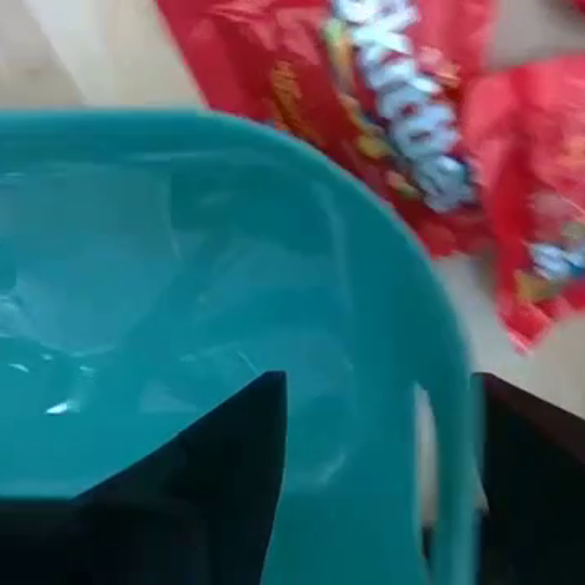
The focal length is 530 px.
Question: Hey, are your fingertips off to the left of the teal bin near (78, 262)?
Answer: No

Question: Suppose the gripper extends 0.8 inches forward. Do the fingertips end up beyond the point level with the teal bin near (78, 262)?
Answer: No

